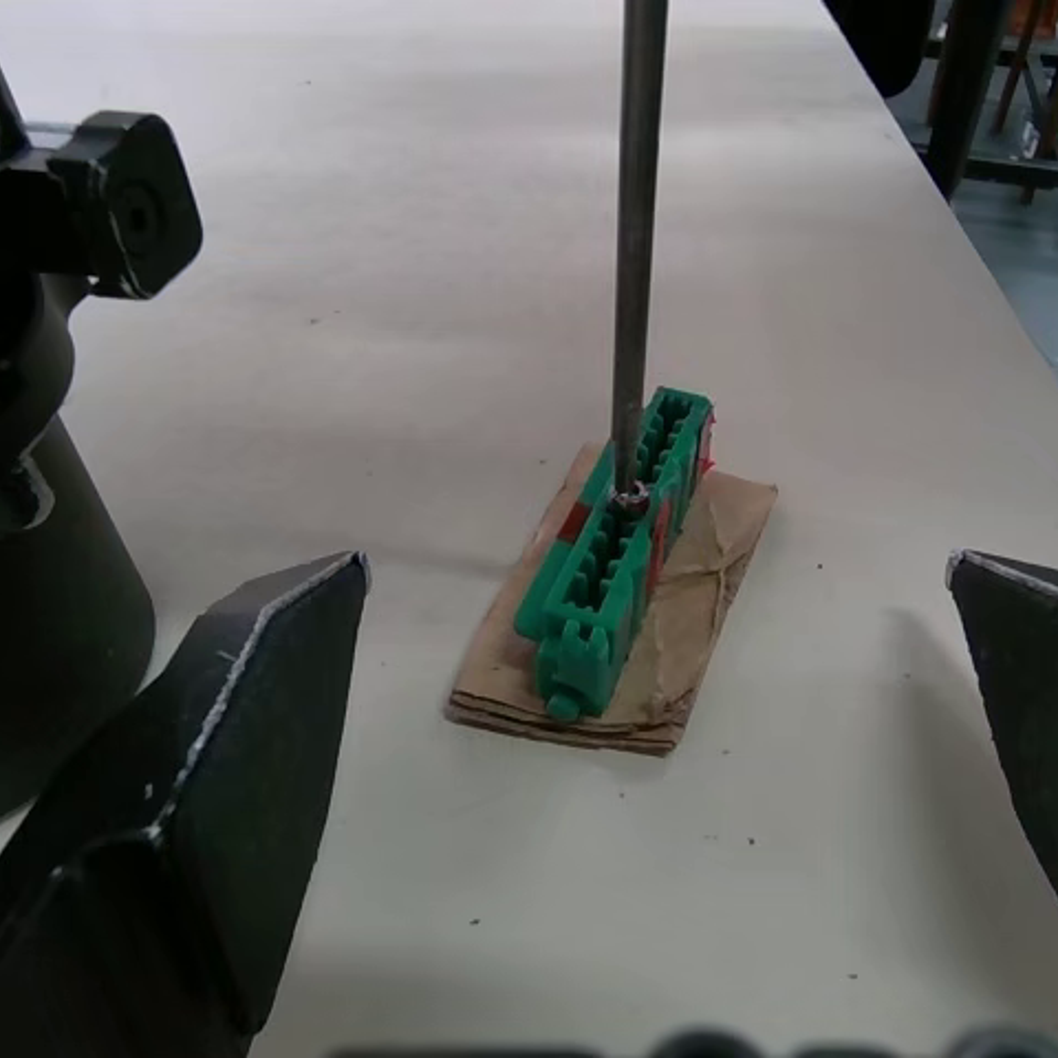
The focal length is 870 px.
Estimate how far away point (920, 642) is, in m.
0.106
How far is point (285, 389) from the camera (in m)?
0.140
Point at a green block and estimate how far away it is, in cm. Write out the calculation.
Pixel: (585, 600)
Edges: (564, 531), (658, 569)
Size in pixels = √((658 − 564)² + (569 − 531)²) = 101 px
Real size ≈ 1.2 cm
Depth = focal length × real size ÷ size in pixels = 870 × 1.2 ÷ 101 = 10.3 cm
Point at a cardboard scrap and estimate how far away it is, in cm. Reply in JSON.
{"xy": [649, 715], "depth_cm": 10.0}
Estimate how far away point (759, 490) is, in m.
0.124
